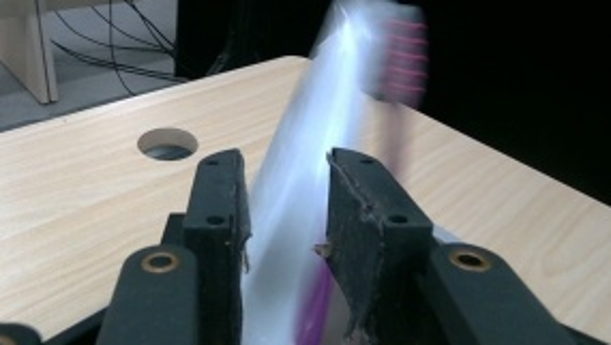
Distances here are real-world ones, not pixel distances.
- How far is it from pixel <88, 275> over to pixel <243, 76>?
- About 12.2 in.
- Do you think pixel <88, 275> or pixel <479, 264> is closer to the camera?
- The closer one is pixel <479, 264>.
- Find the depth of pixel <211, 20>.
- 56.0 in or so.
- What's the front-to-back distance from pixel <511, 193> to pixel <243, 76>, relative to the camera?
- 3.9 in.
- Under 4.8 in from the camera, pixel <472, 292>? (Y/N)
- Y.
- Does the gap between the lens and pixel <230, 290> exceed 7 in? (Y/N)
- N.
